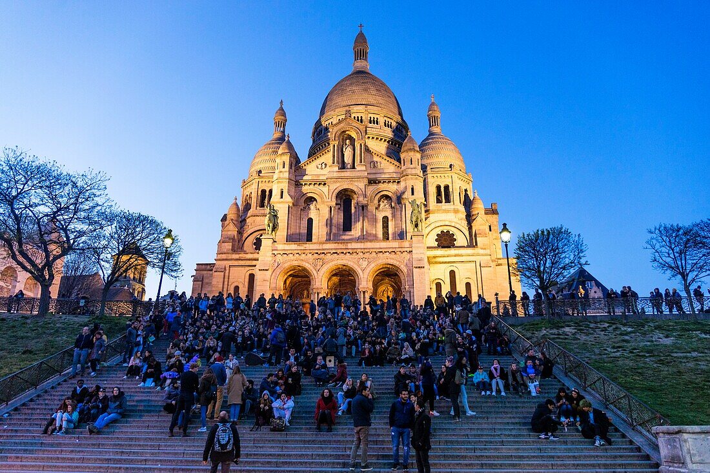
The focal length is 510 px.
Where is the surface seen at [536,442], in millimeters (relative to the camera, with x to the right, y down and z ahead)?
(4414, 5018, 12289)

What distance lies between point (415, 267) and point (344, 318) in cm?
1348

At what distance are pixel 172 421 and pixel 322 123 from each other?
48003 millimetres

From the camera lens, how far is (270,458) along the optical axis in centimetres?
1156

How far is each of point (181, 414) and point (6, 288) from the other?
46.2 meters

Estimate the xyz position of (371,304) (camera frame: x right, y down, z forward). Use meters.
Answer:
(0.88, 3.63, 27.06)

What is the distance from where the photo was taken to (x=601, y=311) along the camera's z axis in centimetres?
2716

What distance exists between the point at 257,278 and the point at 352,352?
59.4ft

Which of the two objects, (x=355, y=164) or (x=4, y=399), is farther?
(x=355, y=164)

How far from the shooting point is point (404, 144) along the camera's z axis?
43688mm

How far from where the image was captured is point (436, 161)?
54.6 m

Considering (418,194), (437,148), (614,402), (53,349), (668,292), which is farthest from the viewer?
(437,148)

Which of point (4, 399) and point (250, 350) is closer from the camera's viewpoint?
point (4, 399)

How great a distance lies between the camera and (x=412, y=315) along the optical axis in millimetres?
23906

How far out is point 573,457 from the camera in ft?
37.4

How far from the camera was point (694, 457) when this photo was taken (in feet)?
31.2

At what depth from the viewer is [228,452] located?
9078 mm

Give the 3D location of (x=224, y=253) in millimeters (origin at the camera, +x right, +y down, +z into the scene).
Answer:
(-12218, 1569, 47281)

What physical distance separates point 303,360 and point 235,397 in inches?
177

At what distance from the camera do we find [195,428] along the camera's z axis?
13.2m

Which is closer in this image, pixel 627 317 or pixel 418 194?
pixel 627 317

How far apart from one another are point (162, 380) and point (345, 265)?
71.1 feet

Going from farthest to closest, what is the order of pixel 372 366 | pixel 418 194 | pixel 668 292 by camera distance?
pixel 418 194 > pixel 668 292 > pixel 372 366
